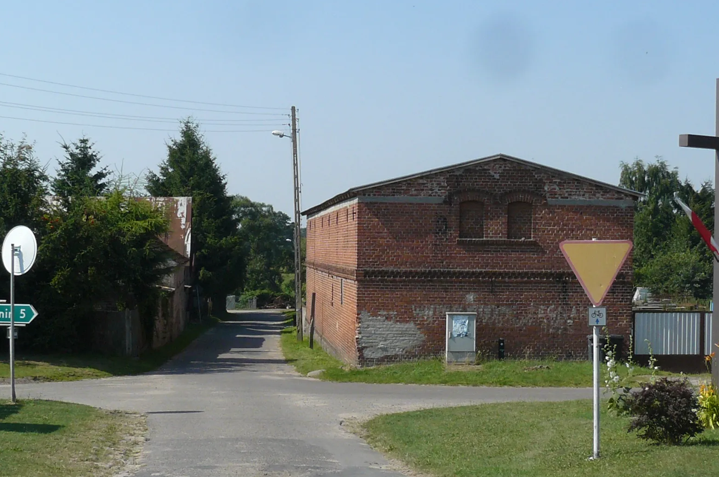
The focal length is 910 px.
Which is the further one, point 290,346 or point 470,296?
point 290,346

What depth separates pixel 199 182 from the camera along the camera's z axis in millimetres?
63793

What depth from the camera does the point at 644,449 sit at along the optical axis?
11348 millimetres

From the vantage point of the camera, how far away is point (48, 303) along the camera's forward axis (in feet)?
89.9

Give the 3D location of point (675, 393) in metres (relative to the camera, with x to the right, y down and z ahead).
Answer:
(3.96, 1.95, 11.43)

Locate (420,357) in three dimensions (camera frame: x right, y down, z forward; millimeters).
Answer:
(1694, 3324, 25455)

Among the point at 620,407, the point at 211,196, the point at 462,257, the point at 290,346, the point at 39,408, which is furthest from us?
the point at 211,196

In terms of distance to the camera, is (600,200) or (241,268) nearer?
(600,200)

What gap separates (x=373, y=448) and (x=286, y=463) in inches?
87.2

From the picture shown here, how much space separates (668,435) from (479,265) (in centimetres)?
1426

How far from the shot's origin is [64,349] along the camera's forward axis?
91.7 feet

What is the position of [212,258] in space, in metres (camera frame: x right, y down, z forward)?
(-9.99, 1.38, 61.77)

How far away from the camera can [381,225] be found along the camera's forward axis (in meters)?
25.6

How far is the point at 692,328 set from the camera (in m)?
25.8

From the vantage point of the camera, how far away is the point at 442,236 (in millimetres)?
25606

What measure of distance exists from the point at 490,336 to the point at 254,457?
47.5ft

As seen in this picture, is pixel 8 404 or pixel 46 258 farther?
pixel 46 258

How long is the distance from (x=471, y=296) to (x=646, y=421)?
14.2 metres

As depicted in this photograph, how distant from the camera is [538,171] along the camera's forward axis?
25.6m

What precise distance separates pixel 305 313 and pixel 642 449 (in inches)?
1464

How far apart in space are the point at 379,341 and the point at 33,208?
439 inches

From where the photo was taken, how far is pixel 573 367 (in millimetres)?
24351

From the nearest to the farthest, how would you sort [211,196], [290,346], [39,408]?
1. [39,408]
2. [290,346]
3. [211,196]
